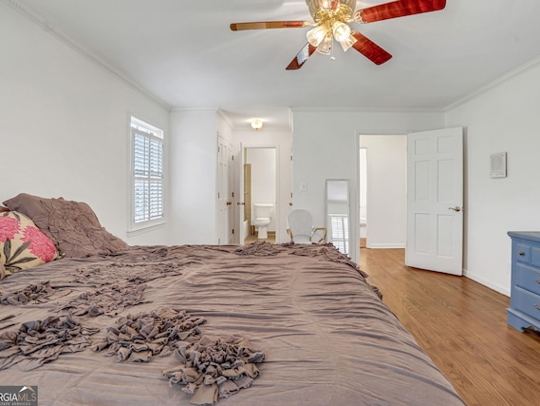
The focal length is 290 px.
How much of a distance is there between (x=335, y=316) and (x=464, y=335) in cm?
209

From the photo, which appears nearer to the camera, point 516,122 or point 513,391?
point 513,391

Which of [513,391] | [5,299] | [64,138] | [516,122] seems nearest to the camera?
[5,299]

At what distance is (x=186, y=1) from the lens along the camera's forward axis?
6.72ft

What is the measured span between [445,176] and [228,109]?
3430 mm

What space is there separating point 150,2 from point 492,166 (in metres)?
3.95

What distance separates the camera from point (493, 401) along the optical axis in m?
1.60

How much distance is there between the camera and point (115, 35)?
2.54 m

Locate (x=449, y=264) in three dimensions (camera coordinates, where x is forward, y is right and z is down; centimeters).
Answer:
(406, 257, 88)

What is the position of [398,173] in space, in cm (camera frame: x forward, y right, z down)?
(609, 273, -62)

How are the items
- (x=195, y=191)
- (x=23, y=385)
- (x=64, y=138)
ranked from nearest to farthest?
(x=23, y=385)
(x=64, y=138)
(x=195, y=191)

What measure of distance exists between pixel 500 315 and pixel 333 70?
2961 mm

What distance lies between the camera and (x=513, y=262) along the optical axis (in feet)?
8.21

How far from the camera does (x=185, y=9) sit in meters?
2.14

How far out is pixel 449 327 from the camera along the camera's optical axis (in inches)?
97.5

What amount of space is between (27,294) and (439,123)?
519 cm

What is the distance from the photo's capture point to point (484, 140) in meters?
3.63

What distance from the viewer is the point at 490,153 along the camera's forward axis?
353 cm

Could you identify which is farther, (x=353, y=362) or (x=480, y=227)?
(x=480, y=227)

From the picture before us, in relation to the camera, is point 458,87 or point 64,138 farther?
point 458,87

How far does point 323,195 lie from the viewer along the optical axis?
4.56 metres

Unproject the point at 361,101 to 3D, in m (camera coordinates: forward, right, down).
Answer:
(4.18, 1.33, -1.47)

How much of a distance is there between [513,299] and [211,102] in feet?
13.8
